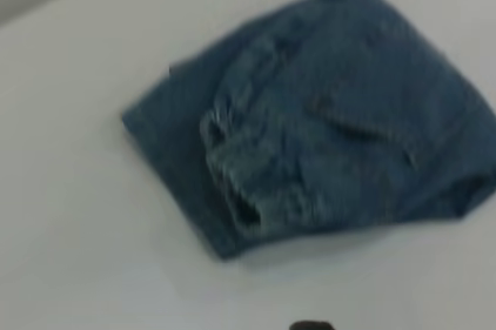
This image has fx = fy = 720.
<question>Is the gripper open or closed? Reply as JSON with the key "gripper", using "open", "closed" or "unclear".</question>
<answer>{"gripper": "unclear"}</answer>
<question>Does the pants at pixel 339,114 fit in 340 mm of space side to side? True or false?</question>
<answer>true</answer>
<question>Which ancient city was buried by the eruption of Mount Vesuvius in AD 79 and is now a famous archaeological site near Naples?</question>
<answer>Pompeii</answer>
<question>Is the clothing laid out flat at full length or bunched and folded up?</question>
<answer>It is bunched and folded up on itself.</answer>
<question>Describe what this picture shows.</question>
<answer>A blurry view from above of a folded blue denim garment lying on a plain white surface, with a small dark object just visible at the bottom edge.</answer>
